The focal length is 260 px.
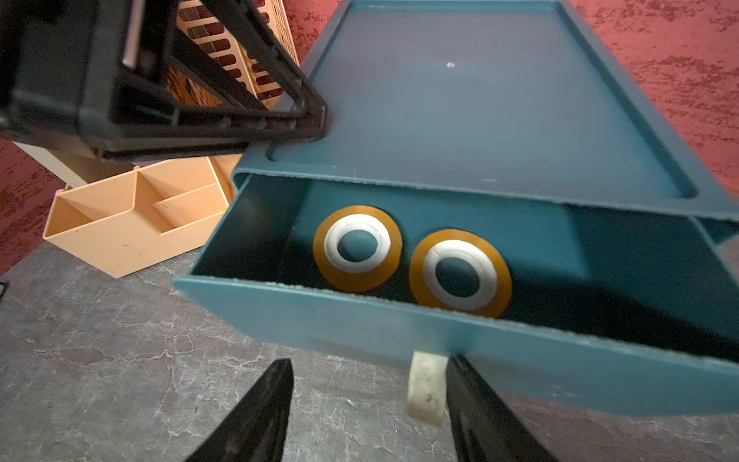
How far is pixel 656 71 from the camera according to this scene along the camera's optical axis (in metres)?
0.336

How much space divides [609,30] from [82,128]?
50.6 cm

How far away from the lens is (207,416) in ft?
0.817

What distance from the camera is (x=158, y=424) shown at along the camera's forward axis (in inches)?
9.72

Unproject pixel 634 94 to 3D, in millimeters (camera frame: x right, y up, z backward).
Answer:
(130, 59, -125)

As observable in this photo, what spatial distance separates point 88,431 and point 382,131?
1.222ft

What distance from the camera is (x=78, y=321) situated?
307 mm

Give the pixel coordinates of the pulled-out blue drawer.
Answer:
[400, 320]

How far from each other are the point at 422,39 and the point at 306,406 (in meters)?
0.307

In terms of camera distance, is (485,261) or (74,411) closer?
(485,261)

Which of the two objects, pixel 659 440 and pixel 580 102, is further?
pixel 659 440

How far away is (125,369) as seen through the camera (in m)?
0.276

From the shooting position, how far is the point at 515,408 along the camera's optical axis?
0.796 feet

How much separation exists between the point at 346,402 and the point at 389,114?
245 millimetres

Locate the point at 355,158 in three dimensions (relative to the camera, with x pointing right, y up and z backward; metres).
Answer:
(-0.004, 0.027, -0.112)

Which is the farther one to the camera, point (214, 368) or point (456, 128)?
point (214, 368)

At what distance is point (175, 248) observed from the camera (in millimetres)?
336

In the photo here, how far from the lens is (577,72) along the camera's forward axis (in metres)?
0.145
